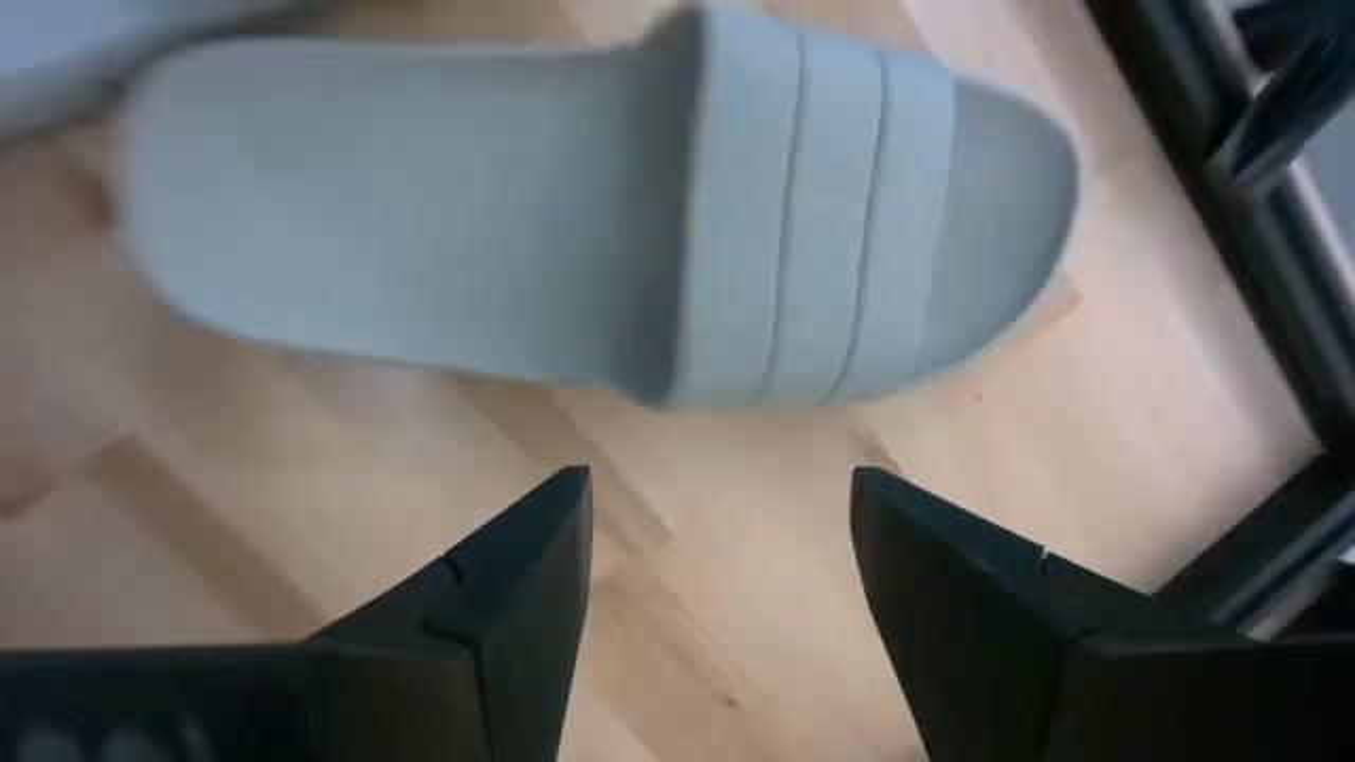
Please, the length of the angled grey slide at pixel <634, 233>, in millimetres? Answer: 261 millimetres
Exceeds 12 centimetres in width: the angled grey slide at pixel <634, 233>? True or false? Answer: False
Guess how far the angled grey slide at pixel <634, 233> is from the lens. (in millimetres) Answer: 188 millimetres
